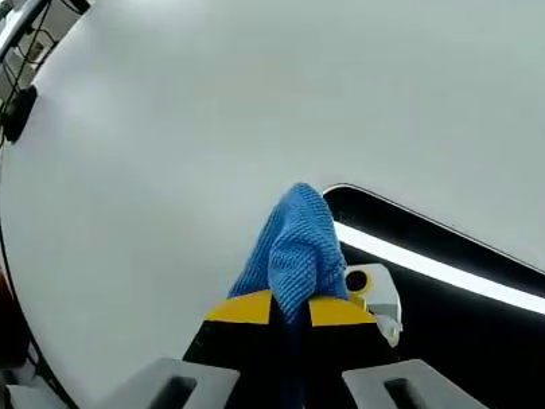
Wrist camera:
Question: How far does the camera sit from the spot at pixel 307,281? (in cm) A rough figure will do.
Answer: 10 cm.

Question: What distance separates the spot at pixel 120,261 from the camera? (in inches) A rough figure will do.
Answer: 7 in.

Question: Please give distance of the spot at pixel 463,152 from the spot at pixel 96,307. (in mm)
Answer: 264 mm.

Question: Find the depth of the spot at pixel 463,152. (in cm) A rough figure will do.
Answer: 13 cm.

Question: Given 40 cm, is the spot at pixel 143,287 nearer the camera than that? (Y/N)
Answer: Y.

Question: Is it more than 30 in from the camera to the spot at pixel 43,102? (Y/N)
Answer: N.

